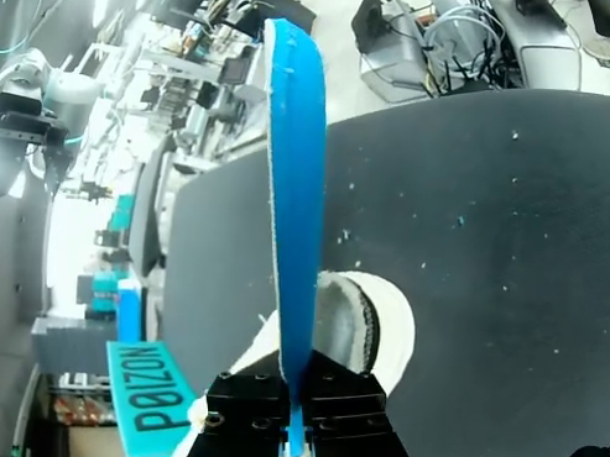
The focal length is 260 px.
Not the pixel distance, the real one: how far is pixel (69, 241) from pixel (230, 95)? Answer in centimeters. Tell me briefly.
Somewhere around 316.3 centimeters.
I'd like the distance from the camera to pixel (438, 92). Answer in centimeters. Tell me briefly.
Its depth is about 73.5 centimeters.
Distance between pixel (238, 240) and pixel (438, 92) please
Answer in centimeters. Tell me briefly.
Approximately 85.0 centimeters.
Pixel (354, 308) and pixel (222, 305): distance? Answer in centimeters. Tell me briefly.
25.5 centimeters
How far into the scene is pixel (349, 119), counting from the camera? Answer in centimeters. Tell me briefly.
21.3 centimeters or so.
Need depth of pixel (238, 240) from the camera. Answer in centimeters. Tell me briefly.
31.8 centimeters.
